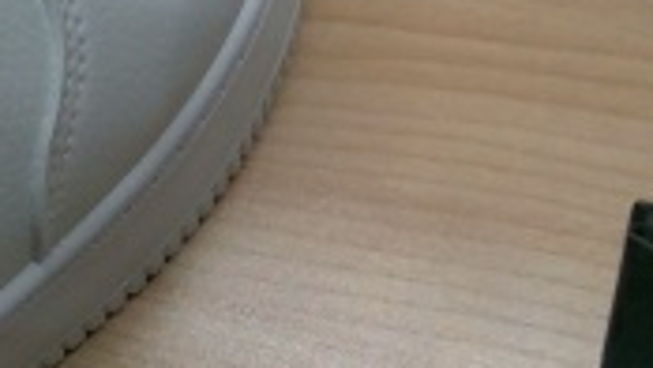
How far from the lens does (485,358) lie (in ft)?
0.516

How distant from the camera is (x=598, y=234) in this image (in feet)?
0.564

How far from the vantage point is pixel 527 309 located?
0.534ft

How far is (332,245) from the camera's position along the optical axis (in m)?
0.166

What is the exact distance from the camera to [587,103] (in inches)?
7.40

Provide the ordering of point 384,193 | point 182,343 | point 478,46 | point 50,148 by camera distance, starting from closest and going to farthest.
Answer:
1. point 50,148
2. point 182,343
3. point 384,193
4. point 478,46

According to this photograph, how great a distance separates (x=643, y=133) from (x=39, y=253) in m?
0.127

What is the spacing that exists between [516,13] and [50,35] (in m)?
0.119

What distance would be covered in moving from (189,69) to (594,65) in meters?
0.097

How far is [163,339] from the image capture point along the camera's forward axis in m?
0.152

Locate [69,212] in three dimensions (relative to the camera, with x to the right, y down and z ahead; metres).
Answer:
(-0.040, 0.004, 0.123)

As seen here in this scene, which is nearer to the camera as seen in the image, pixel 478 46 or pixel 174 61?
pixel 174 61

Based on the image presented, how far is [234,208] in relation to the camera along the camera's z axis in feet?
0.551

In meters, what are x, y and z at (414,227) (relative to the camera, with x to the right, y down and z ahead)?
(0.016, 0.009, 0.169)

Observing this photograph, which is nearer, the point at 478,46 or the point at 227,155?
the point at 227,155

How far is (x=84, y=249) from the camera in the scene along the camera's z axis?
12.8cm

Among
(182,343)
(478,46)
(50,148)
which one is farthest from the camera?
(478,46)

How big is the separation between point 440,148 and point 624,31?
2.07 inches

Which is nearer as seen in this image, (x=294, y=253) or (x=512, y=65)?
(x=294, y=253)

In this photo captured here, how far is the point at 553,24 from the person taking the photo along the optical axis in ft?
0.649

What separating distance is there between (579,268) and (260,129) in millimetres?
67

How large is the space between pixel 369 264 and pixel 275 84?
0.043m

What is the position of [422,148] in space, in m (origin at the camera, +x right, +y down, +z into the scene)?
(0.019, -0.007, 0.179)
